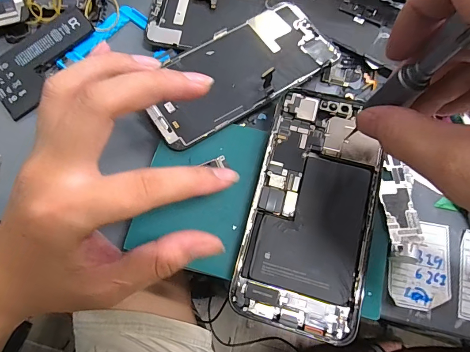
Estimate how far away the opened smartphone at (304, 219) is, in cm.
22.2
